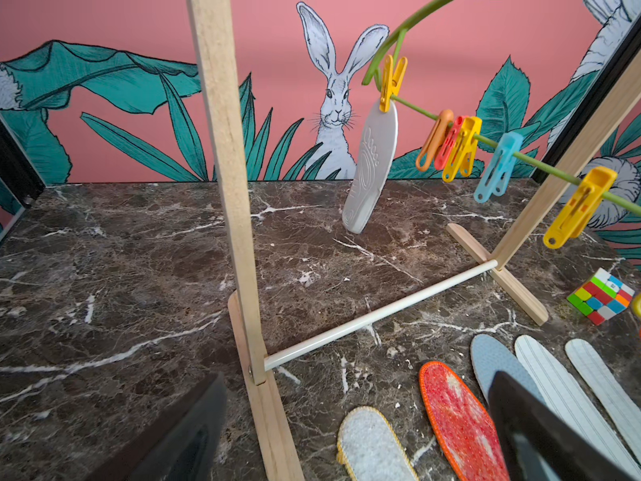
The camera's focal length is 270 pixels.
- You're trying to reach the yellow peg near (392, 81). Move left or right?
- Right, as far as I can tell.
- Would moving the gripper 60 cm in its pointing direction leave it still before the yellow peg near (392, 81)?
- no
